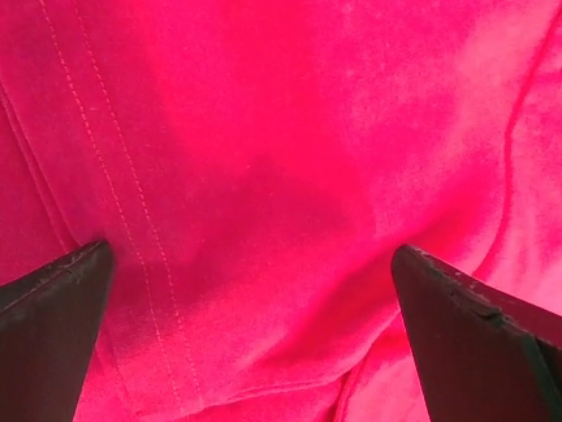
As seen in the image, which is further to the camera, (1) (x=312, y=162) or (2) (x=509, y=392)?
(1) (x=312, y=162)

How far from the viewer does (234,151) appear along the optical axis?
0.148 meters

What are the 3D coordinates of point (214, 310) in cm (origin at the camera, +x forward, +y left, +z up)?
(15.8, 2.1, -3.1)

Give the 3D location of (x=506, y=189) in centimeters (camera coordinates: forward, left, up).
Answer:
(18.6, -8.1, 0.8)

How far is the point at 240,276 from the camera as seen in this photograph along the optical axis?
0.519 feet

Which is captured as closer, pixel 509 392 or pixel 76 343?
pixel 509 392

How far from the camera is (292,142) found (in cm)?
15.3

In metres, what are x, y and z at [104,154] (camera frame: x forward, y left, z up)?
(0.135, 0.048, 0.015)

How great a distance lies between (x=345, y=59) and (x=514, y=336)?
91 mm

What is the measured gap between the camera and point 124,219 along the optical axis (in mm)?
143

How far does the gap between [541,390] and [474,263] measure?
0.117 meters

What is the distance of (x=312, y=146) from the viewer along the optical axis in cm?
15.4

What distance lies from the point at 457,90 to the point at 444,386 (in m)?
0.093

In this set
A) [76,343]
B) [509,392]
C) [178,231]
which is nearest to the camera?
[509,392]

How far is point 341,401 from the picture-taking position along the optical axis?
0.645 ft

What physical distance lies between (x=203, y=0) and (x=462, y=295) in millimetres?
95

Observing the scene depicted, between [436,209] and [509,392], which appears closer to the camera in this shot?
[509,392]

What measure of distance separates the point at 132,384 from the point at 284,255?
65 millimetres

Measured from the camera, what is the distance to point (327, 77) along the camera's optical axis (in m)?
0.147

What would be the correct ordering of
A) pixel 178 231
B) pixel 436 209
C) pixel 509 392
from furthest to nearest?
1. pixel 436 209
2. pixel 178 231
3. pixel 509 392

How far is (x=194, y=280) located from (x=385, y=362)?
0.085 metres

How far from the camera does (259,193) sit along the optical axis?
15.5 cm

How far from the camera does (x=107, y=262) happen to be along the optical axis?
5.61 inches
